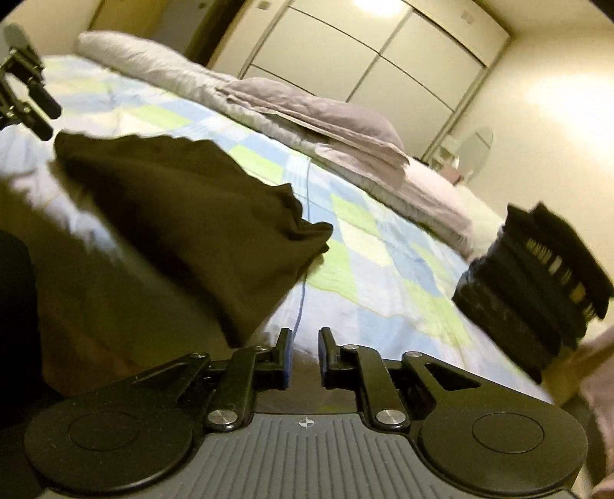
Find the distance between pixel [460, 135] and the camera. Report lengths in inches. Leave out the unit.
76.2

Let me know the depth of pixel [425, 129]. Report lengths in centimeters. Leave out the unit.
196.0

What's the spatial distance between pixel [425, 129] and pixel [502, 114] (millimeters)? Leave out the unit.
721

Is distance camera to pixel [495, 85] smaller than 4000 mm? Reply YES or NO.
YES

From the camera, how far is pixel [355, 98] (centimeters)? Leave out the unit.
191.1

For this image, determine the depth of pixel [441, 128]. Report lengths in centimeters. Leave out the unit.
193.4

